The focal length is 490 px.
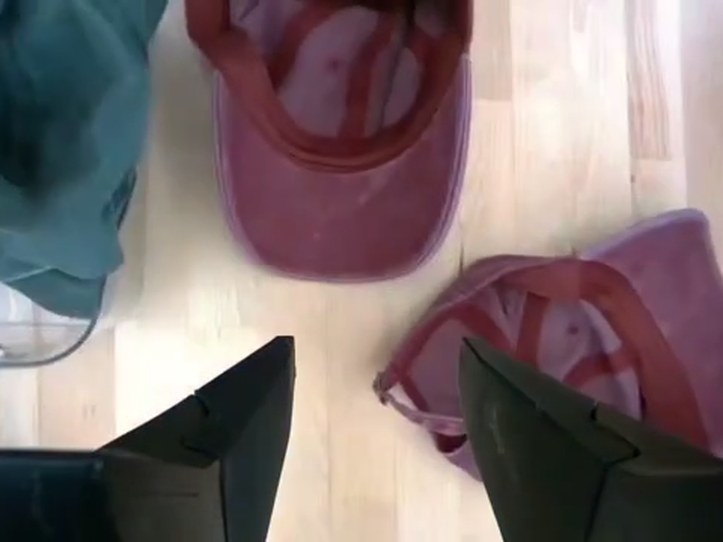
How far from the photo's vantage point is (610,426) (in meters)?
0.066

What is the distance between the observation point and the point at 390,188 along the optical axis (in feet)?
1.063

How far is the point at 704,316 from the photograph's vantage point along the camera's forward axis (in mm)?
377

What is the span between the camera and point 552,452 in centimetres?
6.6

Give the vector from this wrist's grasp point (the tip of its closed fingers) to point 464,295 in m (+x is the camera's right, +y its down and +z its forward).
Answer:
(0.065, -0.004, 0.215)

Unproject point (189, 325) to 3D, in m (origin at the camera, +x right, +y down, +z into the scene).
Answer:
(-0.115, 0.037, 0.317)

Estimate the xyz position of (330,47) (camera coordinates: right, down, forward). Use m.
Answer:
(-0.021, -0.152, 0.330)

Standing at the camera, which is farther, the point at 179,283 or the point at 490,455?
the point at 179,283

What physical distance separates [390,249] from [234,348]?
123mm

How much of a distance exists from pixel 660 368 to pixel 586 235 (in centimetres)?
10.7

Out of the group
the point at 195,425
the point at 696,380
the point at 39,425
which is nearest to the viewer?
the point at 195,425

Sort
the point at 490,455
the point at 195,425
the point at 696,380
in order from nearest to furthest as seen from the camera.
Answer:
the point at 195,425
the point at 490,455
the point at 696,380

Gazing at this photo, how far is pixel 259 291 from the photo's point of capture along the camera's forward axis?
0.328m

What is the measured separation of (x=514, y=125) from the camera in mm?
372

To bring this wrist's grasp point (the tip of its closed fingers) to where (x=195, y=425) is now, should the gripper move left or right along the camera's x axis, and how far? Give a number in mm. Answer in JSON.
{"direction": "left", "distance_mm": 25}

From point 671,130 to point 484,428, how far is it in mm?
402

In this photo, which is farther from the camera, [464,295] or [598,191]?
[598,191]

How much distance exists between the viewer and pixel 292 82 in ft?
1.082

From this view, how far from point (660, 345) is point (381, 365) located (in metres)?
0.203

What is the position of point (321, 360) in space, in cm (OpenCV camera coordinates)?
(-2.8, 6.1, 33.3)

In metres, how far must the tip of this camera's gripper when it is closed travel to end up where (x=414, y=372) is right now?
0.231

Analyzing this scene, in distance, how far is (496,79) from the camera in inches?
14.65

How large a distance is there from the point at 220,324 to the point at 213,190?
9.1 cm

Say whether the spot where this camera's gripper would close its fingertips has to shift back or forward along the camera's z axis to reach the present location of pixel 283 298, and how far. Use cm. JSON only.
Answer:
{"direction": "forward", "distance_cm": 22.1}

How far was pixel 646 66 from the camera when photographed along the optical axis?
0.398 metres

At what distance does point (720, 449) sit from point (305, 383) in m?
0.273

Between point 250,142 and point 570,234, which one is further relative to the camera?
point 570,234
